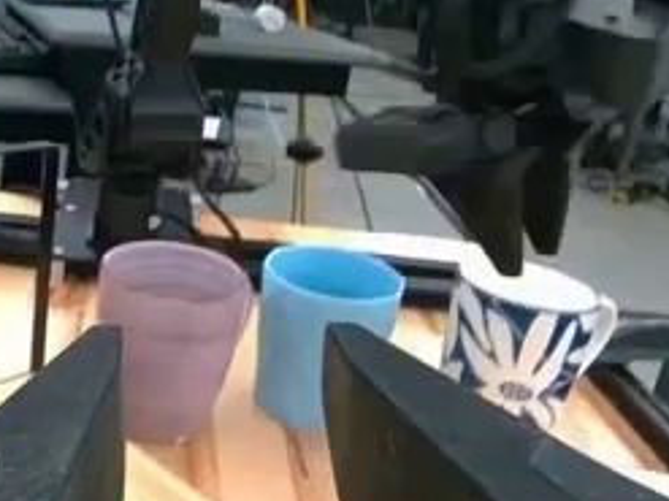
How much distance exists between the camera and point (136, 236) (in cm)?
72.3

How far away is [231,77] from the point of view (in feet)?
3.813

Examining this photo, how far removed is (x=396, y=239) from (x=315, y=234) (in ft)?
0.288

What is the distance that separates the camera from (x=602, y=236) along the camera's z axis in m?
3.752

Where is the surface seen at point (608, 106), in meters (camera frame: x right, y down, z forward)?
(0.114, -0.062, 0.404)

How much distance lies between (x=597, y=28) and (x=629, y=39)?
0.52 inches

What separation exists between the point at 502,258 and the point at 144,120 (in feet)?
1.044

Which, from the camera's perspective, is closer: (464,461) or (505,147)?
(464,461)

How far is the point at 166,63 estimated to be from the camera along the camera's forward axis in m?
0.658

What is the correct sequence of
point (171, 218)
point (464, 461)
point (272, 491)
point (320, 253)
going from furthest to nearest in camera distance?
1. point (171, 218)
2. point (320, 253)
3. point (272, 491)
4. point (464, 461)

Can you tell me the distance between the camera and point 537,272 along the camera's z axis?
61.8cm

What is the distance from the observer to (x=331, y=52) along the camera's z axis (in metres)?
1.200

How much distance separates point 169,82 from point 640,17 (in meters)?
0.373

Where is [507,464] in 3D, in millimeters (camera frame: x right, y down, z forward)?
(13, 17, 73)

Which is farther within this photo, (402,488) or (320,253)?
(320,253)

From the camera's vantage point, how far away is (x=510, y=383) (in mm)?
577

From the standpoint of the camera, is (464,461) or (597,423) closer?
(464,461)

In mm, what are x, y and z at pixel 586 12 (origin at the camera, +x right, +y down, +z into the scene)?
(103, -101, 392)

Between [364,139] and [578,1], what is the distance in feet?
0.356

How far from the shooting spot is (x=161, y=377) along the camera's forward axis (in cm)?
51.0

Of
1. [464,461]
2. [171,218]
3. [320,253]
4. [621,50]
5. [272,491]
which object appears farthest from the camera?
[171,218]

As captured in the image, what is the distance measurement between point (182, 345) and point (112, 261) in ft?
0.226

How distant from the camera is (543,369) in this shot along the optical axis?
0.573m
